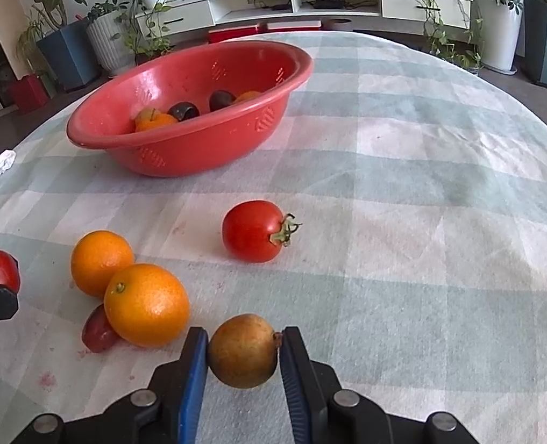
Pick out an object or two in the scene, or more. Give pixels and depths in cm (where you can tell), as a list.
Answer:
- red perforated basin [274,108]
- small round brownish-yellow fruit [242,350]: 10.5 cm
- small dark red plum [98,330]: 13.7 cm

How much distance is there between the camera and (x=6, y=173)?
1.009ft

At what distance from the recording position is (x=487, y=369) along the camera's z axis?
0.11m

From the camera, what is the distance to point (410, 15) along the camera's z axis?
1.45 m

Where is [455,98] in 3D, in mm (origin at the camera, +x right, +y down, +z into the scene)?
(186, -129, 283)

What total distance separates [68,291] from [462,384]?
0.725 feet

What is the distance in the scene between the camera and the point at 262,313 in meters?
0.15

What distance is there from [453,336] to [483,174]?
131 millimetres

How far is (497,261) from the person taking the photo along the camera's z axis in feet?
0.49

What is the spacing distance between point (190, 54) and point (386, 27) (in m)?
2.09

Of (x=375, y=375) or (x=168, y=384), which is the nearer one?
(x=168, y=384)

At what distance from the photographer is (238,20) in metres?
1.76

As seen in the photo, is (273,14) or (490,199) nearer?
(490,199)

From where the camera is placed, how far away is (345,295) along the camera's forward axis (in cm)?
15.2

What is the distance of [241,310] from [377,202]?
0.334 feet

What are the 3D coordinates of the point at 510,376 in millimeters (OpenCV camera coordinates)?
(110, 65, 108)

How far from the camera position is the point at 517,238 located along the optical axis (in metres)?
0.16

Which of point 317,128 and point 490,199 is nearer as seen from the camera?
point 490,199
